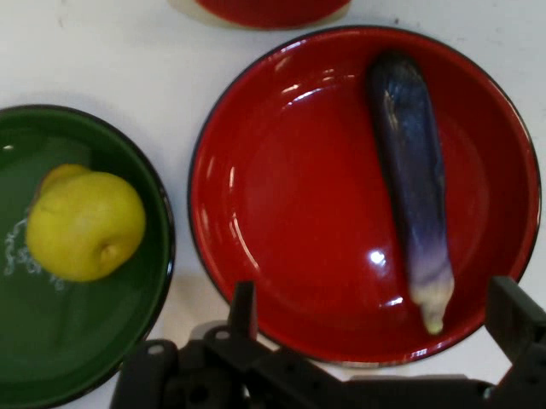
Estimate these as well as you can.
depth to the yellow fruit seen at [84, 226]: 13.6 inches
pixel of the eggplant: [413, 179]
